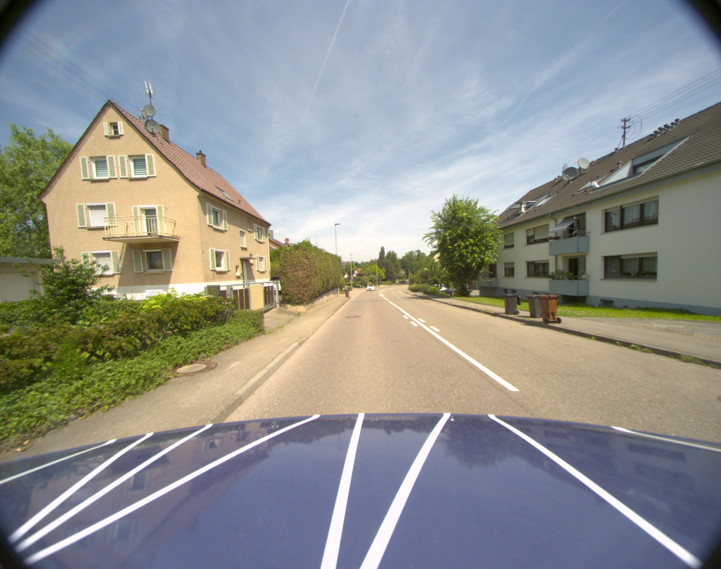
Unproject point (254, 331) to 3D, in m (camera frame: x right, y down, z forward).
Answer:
(-3.18, 1.32, 7.53)

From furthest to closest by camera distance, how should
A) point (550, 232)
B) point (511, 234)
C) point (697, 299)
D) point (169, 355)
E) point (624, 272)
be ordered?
point (511, 234)
point (550, 232)
point (624, 272)
point (697, 299)
point (169, 355)

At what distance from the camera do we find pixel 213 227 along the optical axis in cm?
1608

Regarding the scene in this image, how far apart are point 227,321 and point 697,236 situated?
18255 mm

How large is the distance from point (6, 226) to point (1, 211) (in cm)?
134

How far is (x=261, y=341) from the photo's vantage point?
25.1 ft

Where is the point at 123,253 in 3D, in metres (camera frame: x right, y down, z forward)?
(-13.79, -1.97, 14.62)

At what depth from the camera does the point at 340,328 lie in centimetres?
963

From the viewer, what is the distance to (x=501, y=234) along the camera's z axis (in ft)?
80.4

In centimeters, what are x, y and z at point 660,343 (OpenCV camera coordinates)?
(711, 134, 603)

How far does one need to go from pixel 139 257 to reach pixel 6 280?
4798 mm

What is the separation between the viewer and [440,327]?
9802 mm

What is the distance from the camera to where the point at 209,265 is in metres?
15.3

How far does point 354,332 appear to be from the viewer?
8.86 metres

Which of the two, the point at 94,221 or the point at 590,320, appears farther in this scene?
the point at 94,221

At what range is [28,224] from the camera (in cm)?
1874

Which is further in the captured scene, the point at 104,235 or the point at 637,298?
the point at 104,235

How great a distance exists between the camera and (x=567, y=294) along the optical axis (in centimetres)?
1616

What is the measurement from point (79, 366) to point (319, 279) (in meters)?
12.9

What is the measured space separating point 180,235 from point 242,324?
35.4 ft

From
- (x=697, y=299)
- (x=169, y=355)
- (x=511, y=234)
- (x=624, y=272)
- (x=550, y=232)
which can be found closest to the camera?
(x=169, y=355)

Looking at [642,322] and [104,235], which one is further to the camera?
[104,235]

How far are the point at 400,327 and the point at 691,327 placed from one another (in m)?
9.81
